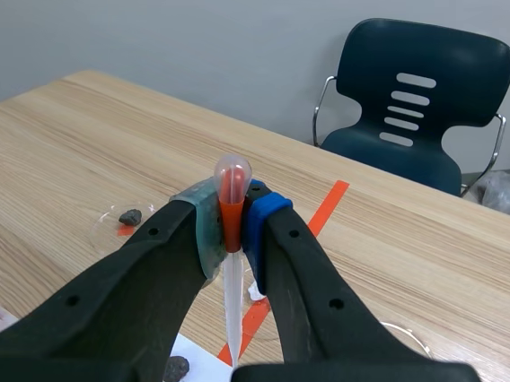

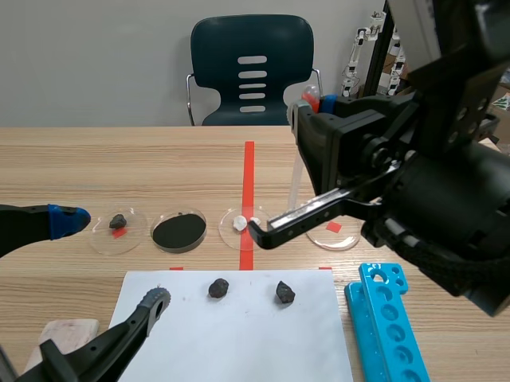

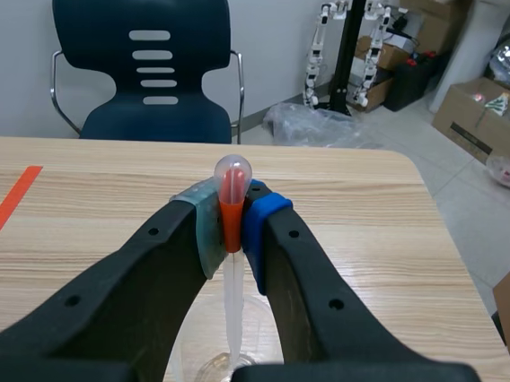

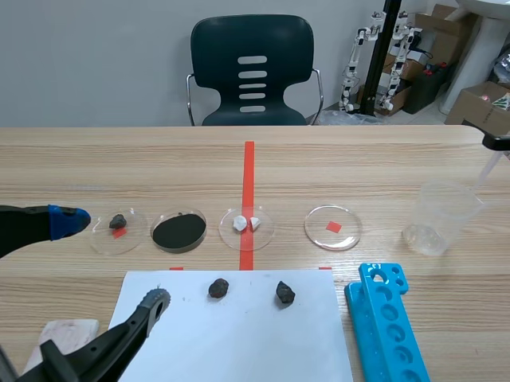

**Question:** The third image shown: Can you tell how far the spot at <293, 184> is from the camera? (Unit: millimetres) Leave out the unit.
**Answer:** 466

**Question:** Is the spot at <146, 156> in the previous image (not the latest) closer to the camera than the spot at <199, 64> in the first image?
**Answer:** yes

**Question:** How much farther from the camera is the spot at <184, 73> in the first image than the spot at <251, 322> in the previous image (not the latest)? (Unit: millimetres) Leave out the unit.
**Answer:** 802

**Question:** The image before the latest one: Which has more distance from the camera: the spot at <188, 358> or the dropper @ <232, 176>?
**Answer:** spot at <188, 358>

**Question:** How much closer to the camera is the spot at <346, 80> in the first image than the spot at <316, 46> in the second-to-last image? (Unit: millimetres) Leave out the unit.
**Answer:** 511

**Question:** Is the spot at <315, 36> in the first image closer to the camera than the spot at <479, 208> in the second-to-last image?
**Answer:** yes

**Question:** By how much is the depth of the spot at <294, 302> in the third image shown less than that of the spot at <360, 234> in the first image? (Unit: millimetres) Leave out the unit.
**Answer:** 392

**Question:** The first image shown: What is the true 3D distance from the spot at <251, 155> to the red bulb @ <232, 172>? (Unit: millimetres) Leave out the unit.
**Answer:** 484

